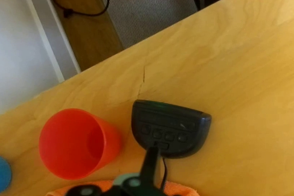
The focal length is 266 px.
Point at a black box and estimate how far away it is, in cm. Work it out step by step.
Pixel: (171, 125)
Opposite edges: (131, 122), (205, 139)
Span in the image = sqrt((205 - 131)^2 + (139 - 122)^2) = 76 px
Physical span ≈ 9.3 cm
Depth = focal length * physical span / span in the image = 266 * 9.3 / 76 = 32.6 cm
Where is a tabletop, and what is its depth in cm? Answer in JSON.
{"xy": [255, 107], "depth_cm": 34.5}
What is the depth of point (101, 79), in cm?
37.2
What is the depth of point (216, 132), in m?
0.350
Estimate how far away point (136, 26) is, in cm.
116.3
